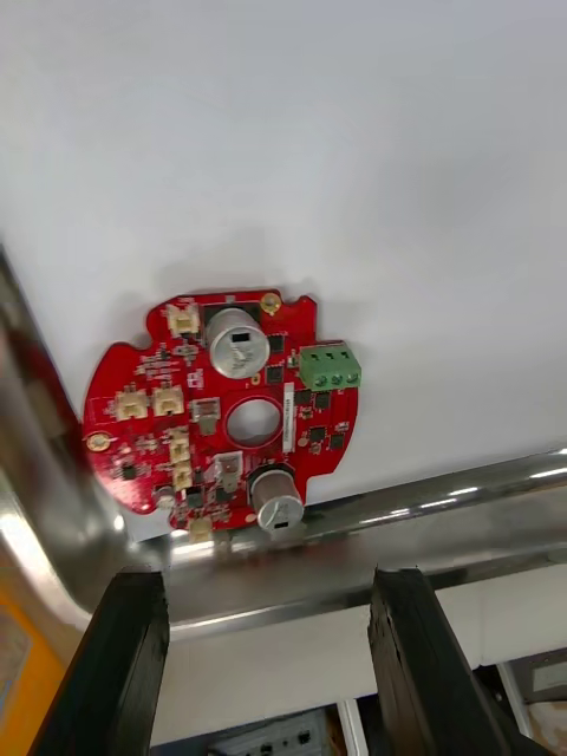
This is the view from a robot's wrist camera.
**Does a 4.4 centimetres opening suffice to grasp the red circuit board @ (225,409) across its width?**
nope

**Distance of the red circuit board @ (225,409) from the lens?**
roughly 5.9 inches

